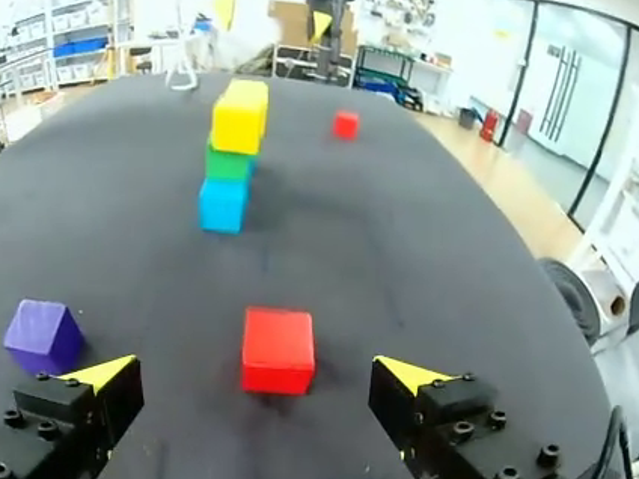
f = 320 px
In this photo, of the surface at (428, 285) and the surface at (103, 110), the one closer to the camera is the surface at (428, 285).
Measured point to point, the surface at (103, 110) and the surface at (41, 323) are 0.4 m apart.
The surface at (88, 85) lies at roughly 3.3 m from the camera.
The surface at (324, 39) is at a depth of 2.2 m.
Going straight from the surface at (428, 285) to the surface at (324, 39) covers 2.6 m.
